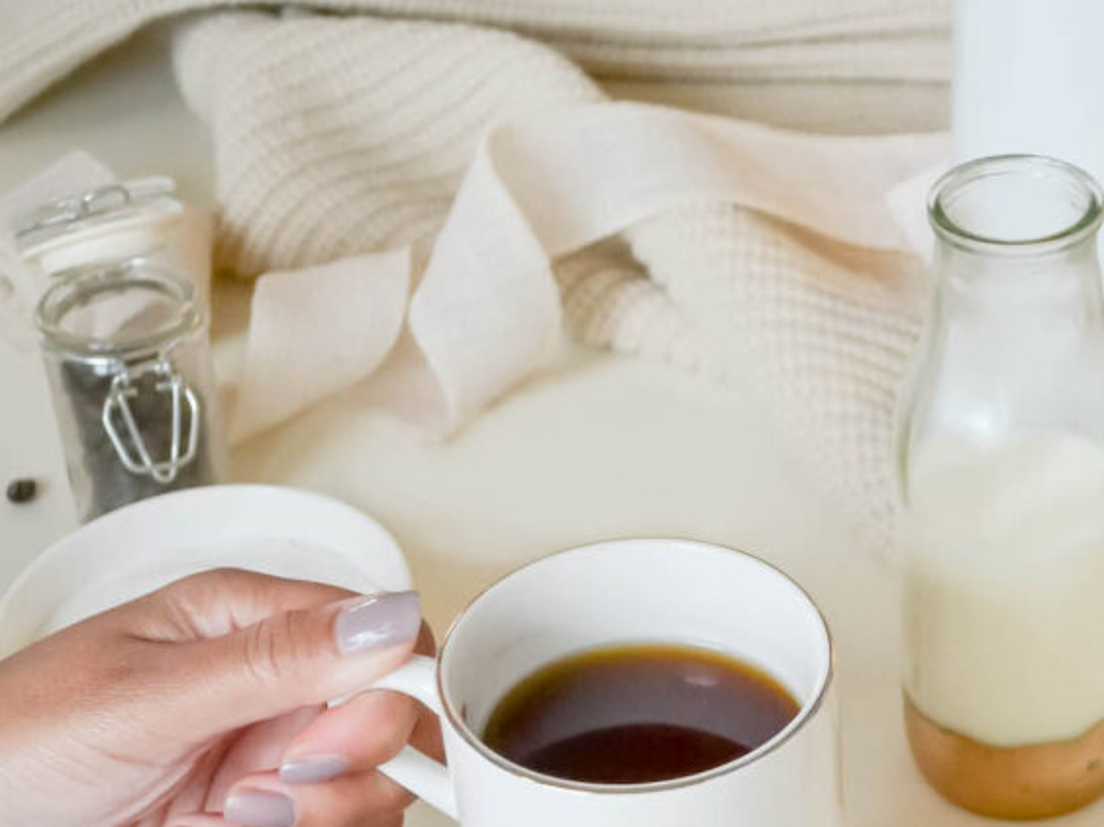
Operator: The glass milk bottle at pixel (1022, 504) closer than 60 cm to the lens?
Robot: No.
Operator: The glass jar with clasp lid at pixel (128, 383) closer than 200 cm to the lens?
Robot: Yes.
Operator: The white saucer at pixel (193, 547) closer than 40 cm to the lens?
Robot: No.
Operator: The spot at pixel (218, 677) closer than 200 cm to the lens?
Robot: Yes.
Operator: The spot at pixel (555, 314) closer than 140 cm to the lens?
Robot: Yes.
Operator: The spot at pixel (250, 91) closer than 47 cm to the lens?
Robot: No.
